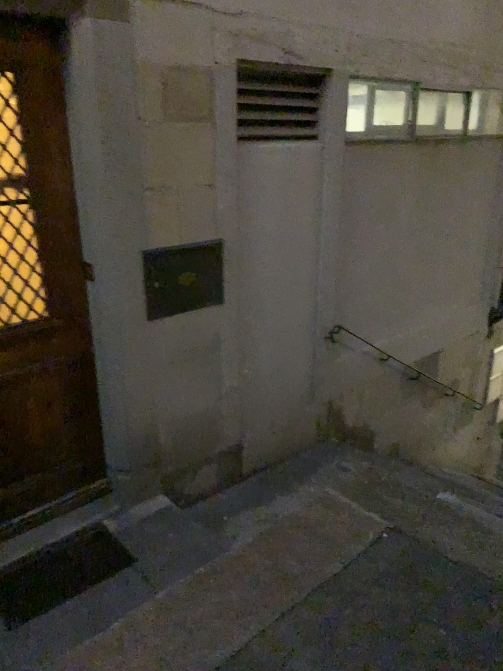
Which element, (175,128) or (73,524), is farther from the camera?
(73,524)

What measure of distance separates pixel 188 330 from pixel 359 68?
185 cm

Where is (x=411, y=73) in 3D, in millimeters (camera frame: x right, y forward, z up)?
(1044, 3619, 1652)

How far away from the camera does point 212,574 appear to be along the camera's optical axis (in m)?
1.82

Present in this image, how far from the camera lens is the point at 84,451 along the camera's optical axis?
9.44 ft

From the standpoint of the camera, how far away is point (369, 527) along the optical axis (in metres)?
2.07

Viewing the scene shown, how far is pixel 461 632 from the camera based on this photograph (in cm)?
164

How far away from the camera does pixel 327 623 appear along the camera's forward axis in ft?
5.38

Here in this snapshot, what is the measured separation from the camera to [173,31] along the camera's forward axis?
7.99 ft

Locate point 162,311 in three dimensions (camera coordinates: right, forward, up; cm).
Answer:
(-44, 280, 8)

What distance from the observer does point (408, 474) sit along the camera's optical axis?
3312 mm

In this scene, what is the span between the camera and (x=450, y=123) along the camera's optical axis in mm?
4047

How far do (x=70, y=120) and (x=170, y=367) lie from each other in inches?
49.8

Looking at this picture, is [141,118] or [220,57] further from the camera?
[220,57]

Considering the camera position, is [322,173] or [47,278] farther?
[322,173]

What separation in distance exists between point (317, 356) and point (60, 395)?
1693mm

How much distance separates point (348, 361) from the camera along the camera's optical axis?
3.98 meters

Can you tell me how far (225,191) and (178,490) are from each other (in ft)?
5.47

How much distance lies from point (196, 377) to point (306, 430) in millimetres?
1138

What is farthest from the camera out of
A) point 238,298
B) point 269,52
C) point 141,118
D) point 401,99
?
point 401,99

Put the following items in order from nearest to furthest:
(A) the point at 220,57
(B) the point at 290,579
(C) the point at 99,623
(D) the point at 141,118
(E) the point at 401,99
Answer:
(B) the point at 290,579
(C) the point at 99,623
(D) the point at 141,118
(A) the point at 220,57
(E) the point at 401,99

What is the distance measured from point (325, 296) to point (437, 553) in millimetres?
1926

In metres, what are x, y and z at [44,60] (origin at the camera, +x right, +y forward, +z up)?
(-0.84, 2.27, 1.09)
